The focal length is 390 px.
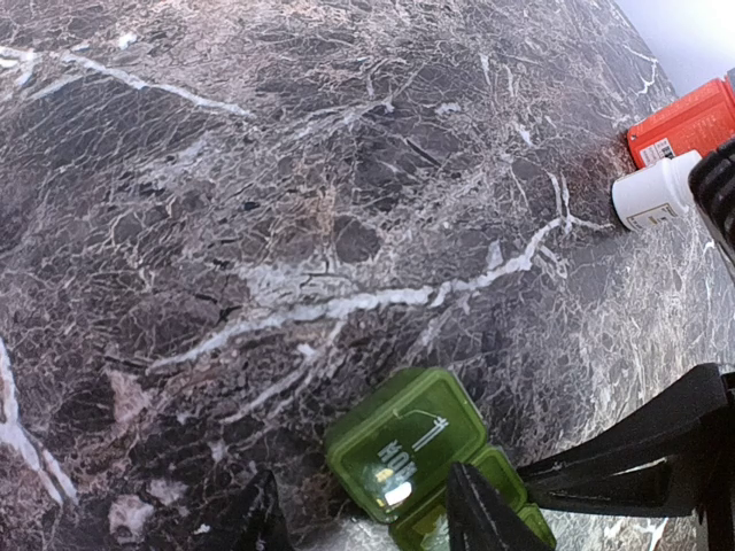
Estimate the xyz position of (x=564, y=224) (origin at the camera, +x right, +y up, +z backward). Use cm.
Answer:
(10.1, 2.6, -17.3)

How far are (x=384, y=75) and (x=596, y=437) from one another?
15.7 centimetres

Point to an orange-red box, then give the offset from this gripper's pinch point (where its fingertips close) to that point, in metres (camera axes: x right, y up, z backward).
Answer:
(686, 121), offset (0.208, 0.154, -0.085)

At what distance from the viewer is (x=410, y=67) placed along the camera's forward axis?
157 mm

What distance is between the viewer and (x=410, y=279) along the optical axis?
13.3 cm

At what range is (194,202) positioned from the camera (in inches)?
4.38

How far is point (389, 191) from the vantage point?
0.138 metres

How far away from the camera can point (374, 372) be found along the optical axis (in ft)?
0.398

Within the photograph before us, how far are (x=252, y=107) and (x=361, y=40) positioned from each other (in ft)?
0.209

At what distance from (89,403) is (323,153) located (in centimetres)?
10.9

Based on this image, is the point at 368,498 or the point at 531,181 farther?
the point at 531,181

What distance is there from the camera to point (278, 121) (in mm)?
128

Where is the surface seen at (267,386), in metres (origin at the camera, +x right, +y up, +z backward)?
(-0.026, -0.031, -0.108)

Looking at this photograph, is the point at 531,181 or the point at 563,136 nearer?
the point at 531,181

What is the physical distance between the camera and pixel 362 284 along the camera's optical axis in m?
0.126

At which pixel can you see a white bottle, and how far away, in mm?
[655,193], 169 mm

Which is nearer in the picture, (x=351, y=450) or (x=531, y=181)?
(x=351, y=450)

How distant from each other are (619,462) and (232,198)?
0.470 ft

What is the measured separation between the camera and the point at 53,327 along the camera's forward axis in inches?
3.45
